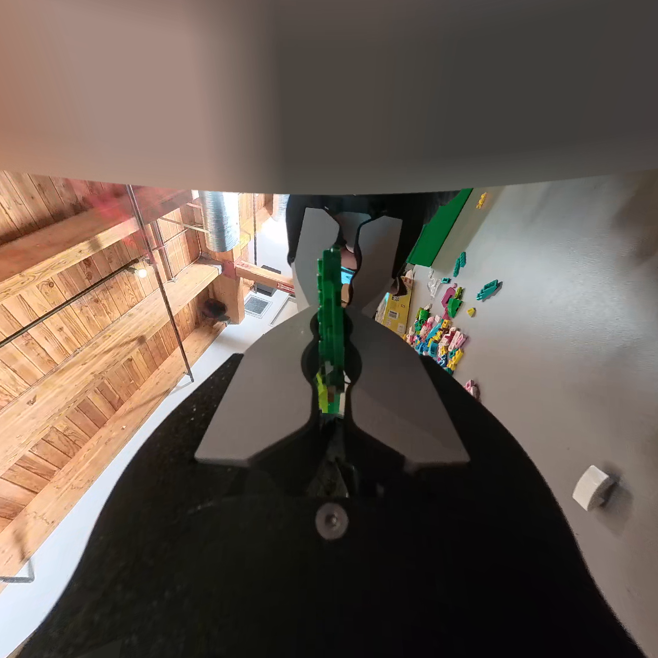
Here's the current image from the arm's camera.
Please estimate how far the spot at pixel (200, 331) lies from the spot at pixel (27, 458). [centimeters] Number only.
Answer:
255.7
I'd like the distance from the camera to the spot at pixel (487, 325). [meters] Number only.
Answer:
0.267
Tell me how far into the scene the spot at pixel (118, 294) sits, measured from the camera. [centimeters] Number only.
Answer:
312.1
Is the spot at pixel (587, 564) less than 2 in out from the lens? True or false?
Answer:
False
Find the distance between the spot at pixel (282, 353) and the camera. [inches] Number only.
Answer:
3.8
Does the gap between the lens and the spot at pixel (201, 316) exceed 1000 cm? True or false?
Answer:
False
